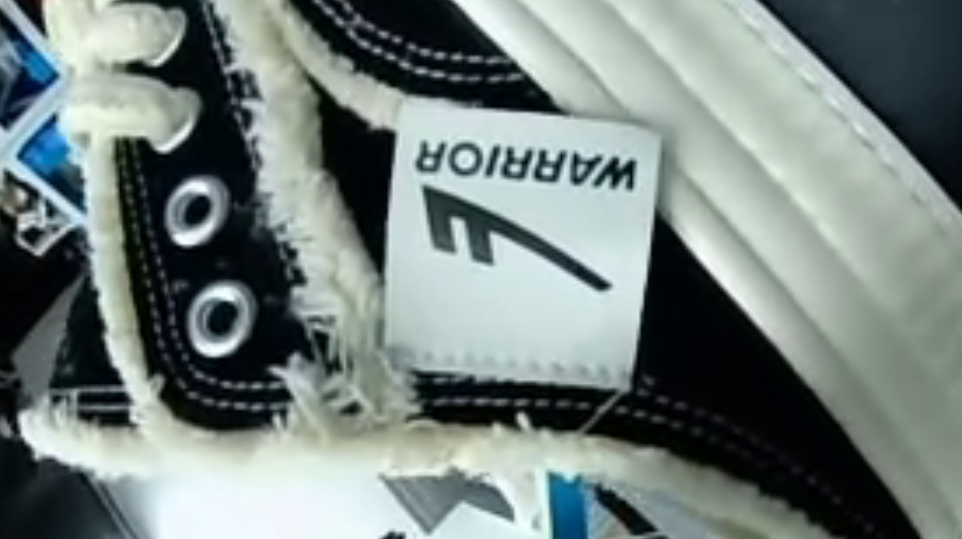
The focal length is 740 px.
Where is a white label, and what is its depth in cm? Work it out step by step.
Pixel: (519, 208)
Opposite edges: (389, 231), (650, 261)
Span in pixels = √((650 − 389)² + (261 − 231)²) = 263 px
Real span ≈ 3.4 cm
Distance from the camera = focal length × real span / span in pixels = 740 × 3.4 / 263 = 9.6 cm
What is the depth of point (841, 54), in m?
0.094
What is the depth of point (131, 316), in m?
0.097
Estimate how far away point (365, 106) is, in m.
0.100
